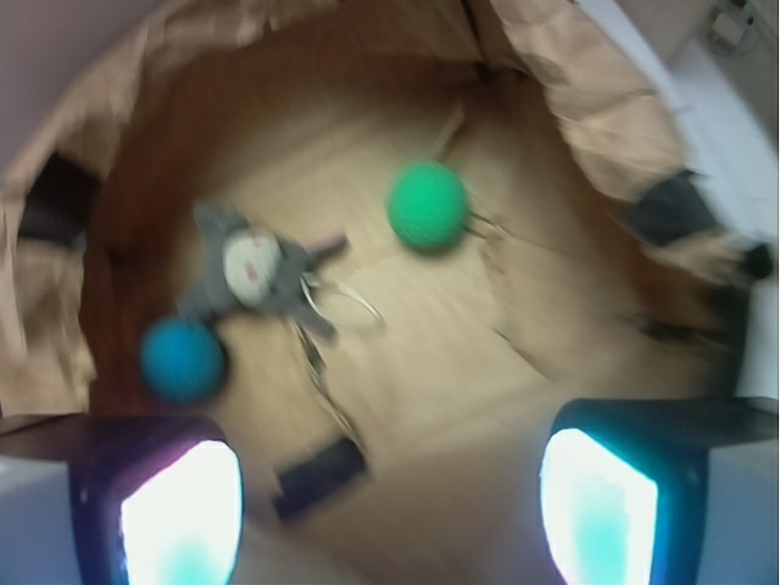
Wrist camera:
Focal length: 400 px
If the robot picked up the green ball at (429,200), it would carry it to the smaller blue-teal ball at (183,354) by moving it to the left in the frame.
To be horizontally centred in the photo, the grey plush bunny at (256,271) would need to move right.
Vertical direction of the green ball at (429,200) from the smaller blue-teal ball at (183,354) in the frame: up
